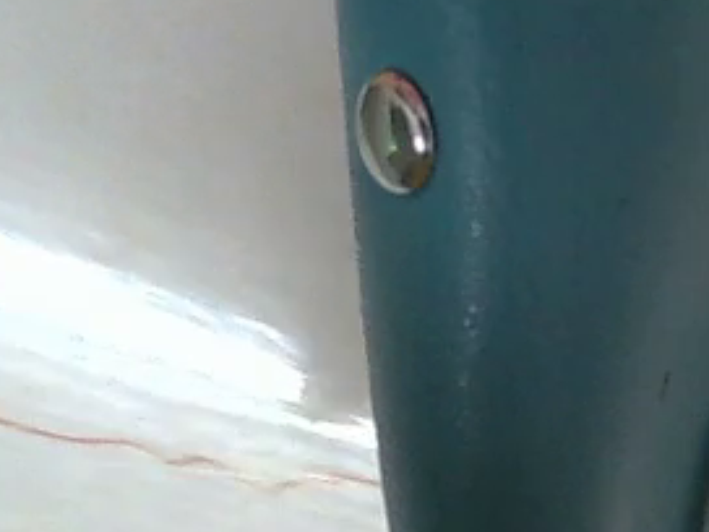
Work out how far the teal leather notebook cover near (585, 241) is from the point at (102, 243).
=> about 9.5 centimeters
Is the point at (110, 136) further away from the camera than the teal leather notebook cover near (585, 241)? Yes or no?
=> yes
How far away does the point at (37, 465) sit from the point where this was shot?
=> about 14.8 centimeters
